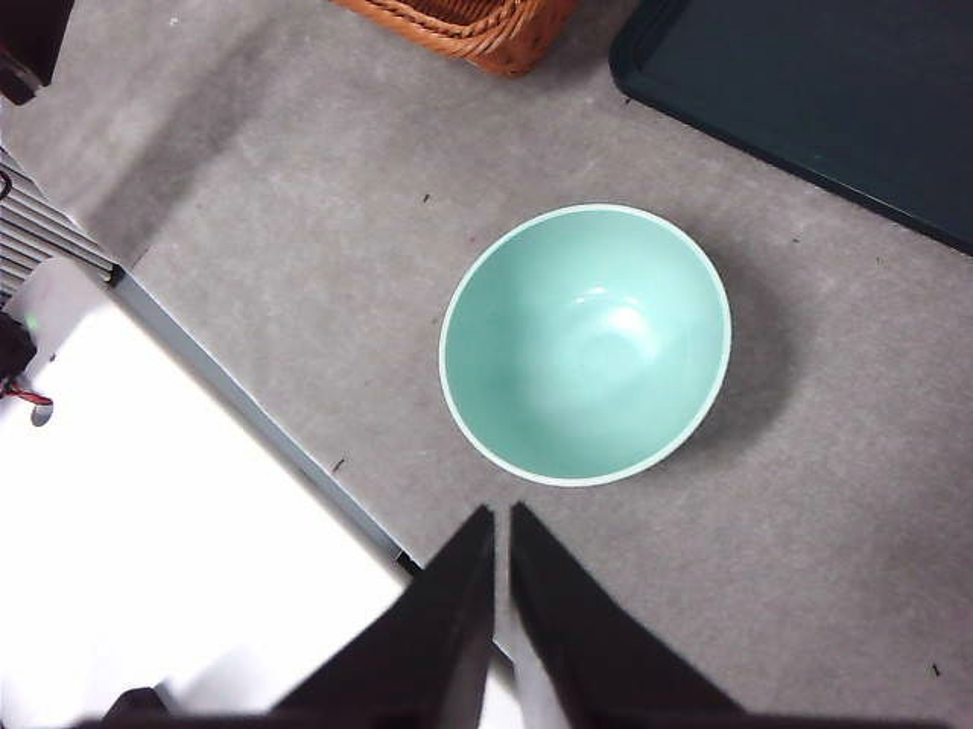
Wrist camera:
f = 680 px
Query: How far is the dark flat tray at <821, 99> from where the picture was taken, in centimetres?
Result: 32.5
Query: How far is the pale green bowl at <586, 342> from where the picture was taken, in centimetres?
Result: 33.0
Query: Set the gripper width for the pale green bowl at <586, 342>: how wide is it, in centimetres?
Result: 11.9
